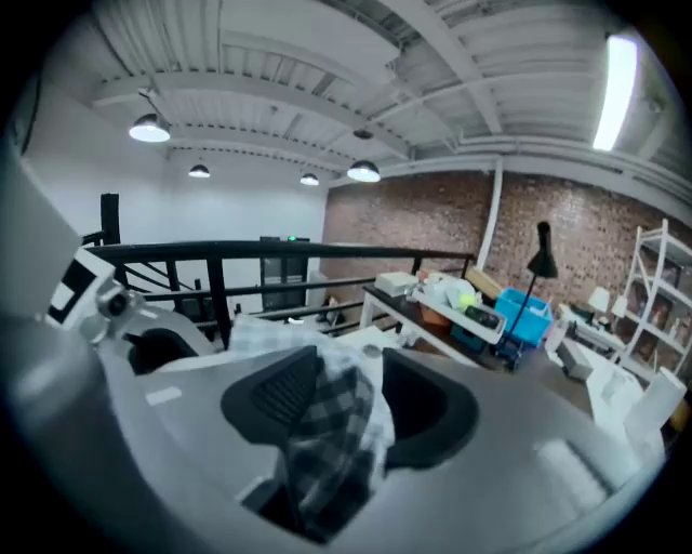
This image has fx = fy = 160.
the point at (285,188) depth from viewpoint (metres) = 5.14
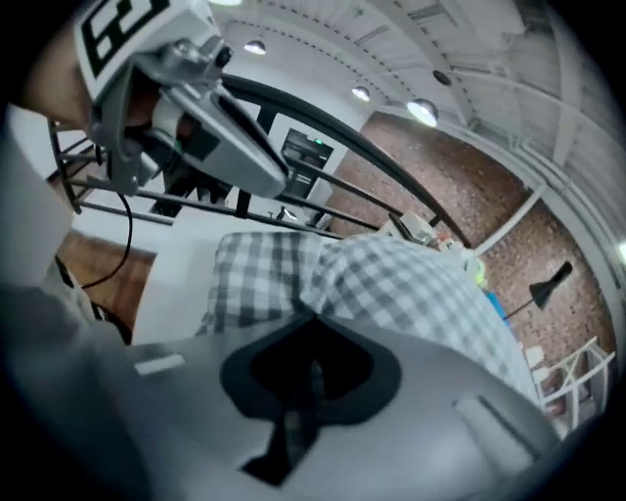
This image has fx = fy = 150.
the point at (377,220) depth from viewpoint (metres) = 3.53
